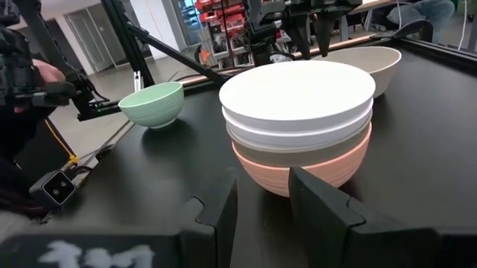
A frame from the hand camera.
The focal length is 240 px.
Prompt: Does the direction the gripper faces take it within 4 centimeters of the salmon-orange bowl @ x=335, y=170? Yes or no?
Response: no

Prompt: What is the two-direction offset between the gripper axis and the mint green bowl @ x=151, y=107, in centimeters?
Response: 19.2 left, 6.5 down

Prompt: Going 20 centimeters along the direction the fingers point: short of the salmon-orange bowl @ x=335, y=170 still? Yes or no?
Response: no

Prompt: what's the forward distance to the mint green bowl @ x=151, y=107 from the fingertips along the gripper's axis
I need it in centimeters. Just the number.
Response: 39.3

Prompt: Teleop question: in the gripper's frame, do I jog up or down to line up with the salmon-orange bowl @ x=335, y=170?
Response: down

